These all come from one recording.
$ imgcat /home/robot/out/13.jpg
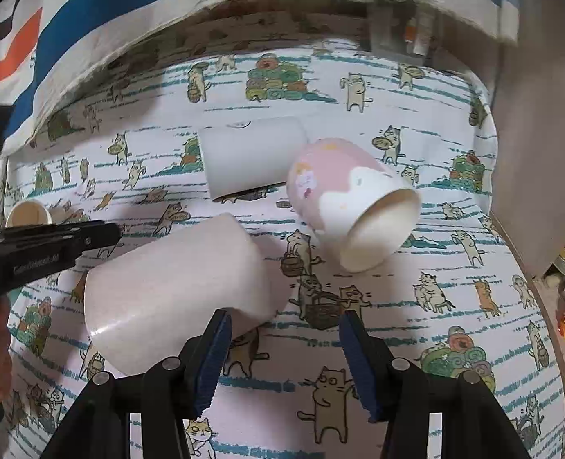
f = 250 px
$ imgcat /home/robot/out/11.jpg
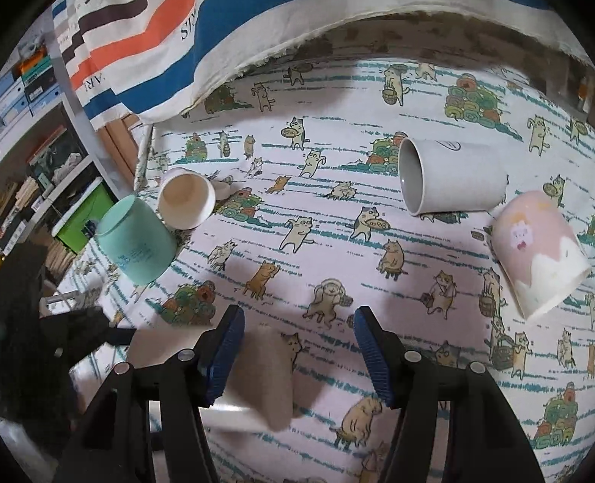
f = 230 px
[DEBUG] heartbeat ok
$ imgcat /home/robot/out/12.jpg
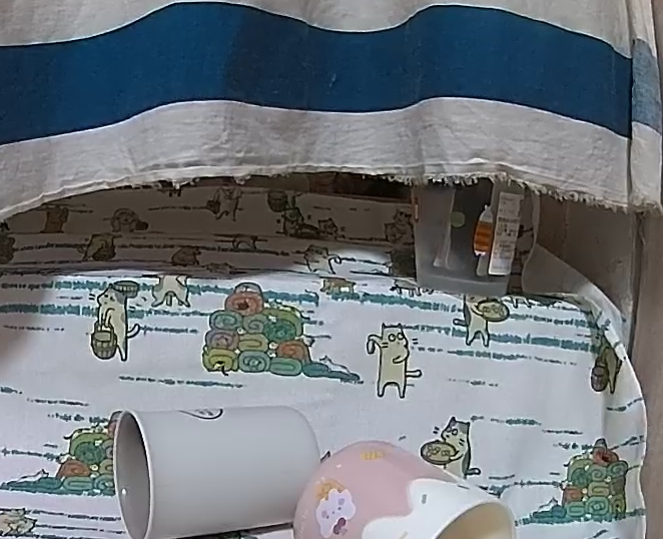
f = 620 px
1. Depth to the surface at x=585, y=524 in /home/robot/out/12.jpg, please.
The distance from the camera to the surface at x=585, y=524 in /home/robot/out/12.jpg is 439 millimetres.
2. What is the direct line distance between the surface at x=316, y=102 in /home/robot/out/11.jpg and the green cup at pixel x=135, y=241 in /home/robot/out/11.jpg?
The actual distance between the surface at x=316, y=102 in /home/robot/out/11.jpg and the green cup at pixel x=135, y=241 in /home/robot/out/11.jpg is close to 292 millimetres.
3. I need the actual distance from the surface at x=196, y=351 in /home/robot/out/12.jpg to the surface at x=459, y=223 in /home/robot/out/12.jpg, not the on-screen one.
The vector from the surface at x=196, y=351 in /home/robot/out/12.jpg to the surface at x=459, y=223 in /home/robot/out/12.jpg has a length of 208 millimetres.
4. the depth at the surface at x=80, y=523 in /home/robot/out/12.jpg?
In camera coordinates, the surface at x=80, y=523 in /home/robot/out/12.jpg has a depth of 339 millimetres.
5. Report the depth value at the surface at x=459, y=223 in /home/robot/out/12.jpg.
Relative to the camera, the surface at x=459, y=223 in /home/robot/out/12.jpg sits at a depth of 439 millimetres.
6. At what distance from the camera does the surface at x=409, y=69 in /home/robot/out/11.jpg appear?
By my estimate, the surface at x=409, y=69 in /home/robot/out/11.jpg is 192 millimetres from the camera.
